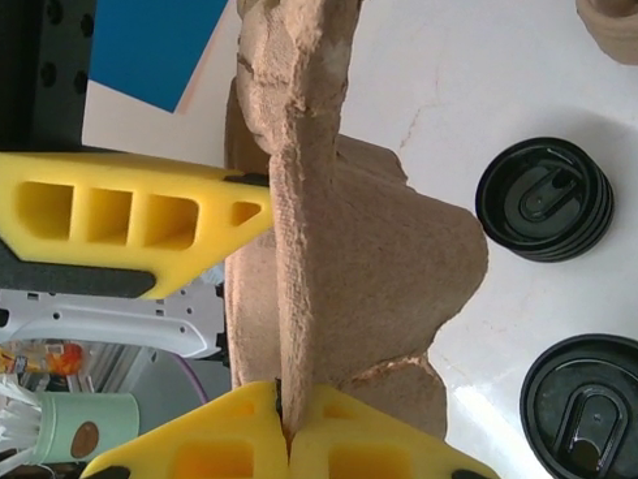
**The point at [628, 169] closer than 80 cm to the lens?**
Yep

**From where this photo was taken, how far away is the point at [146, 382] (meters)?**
0.832 m

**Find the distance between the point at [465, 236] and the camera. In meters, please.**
0.104 m

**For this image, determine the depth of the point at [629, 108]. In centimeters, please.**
41.2 cm

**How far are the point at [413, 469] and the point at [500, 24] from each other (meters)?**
0.533 m

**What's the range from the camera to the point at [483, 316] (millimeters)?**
459 mm

